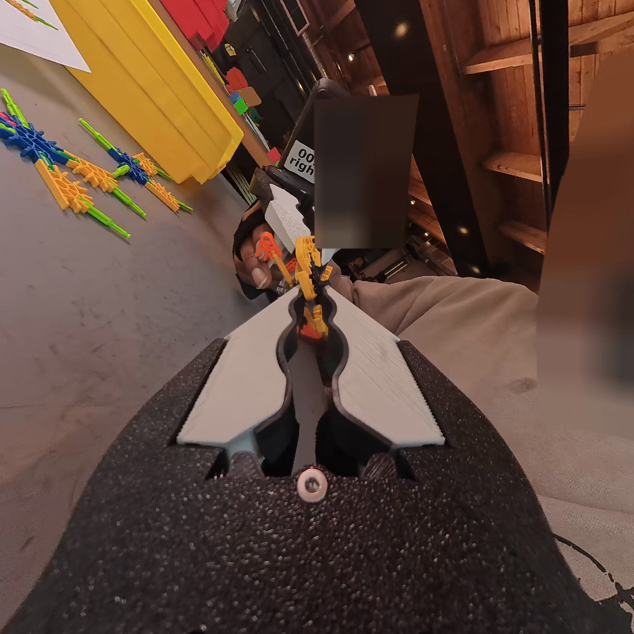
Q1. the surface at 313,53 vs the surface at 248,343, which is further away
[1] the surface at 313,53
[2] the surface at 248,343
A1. [1]

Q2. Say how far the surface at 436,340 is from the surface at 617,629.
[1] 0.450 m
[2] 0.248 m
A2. [2]

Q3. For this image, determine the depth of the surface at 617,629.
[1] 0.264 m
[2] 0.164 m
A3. [2]

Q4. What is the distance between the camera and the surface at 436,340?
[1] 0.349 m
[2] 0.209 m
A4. [1]

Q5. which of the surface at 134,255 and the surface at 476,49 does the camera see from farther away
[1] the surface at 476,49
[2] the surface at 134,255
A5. [1]

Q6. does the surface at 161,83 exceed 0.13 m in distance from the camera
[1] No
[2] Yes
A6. [2]

